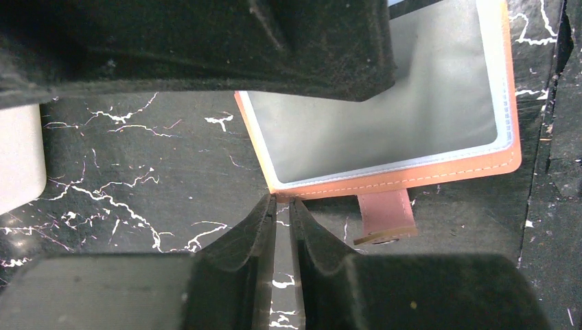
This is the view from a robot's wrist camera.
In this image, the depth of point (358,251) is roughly 14.9 cm.
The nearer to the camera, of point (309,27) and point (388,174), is point (309,27).
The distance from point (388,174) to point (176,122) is 11.1 cm.
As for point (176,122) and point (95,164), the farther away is point (95,164).
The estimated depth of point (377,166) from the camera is 12.0 cm.
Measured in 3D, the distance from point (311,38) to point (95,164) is 18.7 cm.
